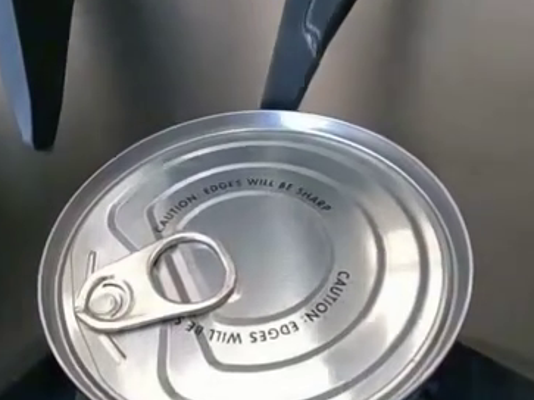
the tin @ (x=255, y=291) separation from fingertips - 3.3 cm
